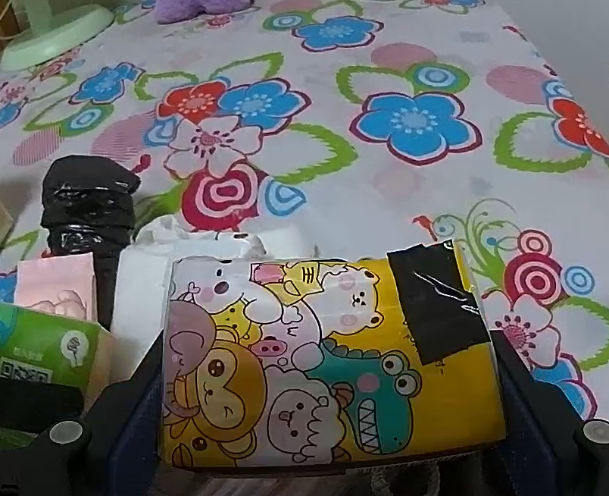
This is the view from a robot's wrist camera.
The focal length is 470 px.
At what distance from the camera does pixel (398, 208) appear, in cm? 22.9 cm from the camera.
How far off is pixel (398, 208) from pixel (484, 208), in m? They're about 0.044 m apart.
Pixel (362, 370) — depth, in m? Approximately 0.096 m.
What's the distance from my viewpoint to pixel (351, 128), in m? Somewhere near 0.281 m.
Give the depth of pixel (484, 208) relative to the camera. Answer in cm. Depth: 22.0 cm.
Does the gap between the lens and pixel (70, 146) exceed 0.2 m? yes
